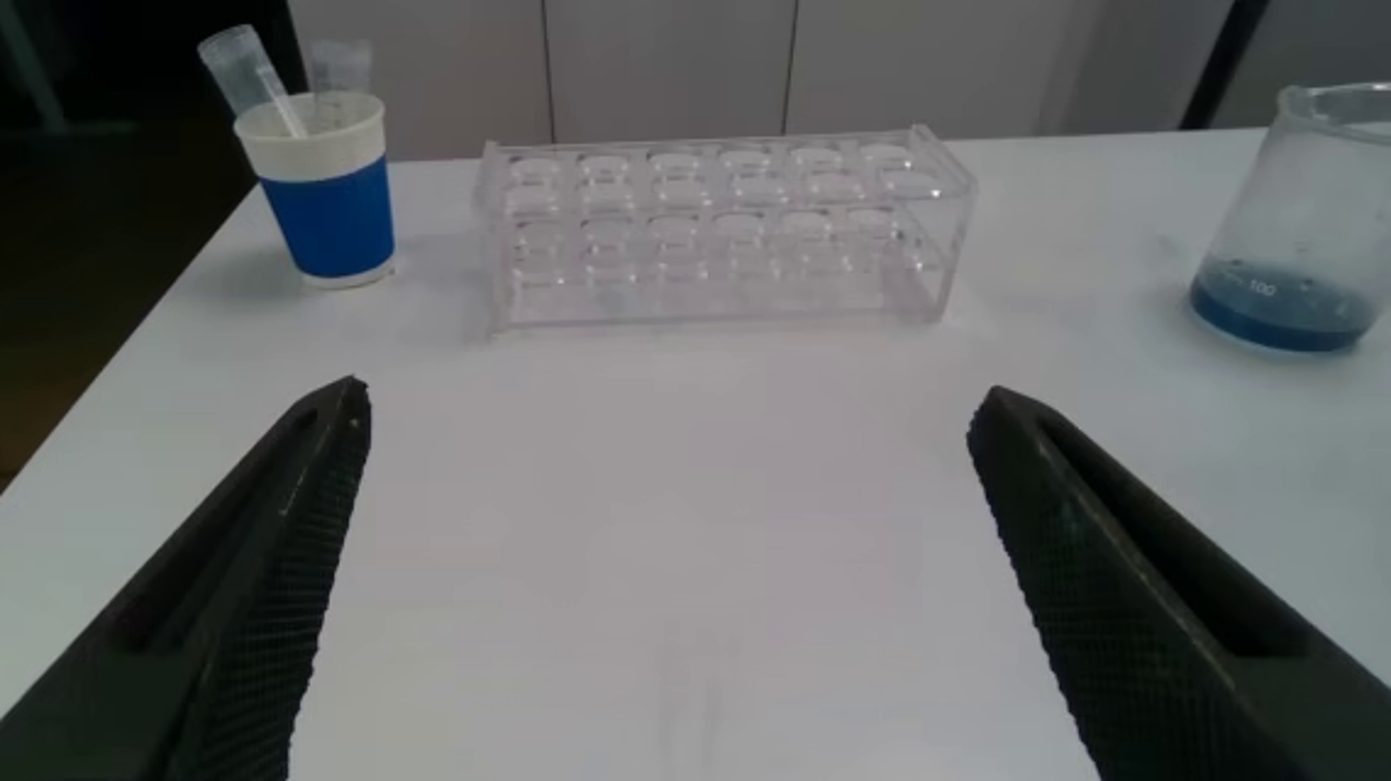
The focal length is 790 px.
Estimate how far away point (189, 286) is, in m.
0.469
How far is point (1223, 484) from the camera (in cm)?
31.4
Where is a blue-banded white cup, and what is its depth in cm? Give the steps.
Pixel: (320, 169)
Edges: (306, 95), (323, 287)
Size in the image = √((323 − 306)² + (287 − 95)²) = 193 px
Physical size ≈ 10.7 cm
Depth = focal length × physical size / size in the image = 790 × 10.7 / 193 = 43.8 cm
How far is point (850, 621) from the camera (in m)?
0.273
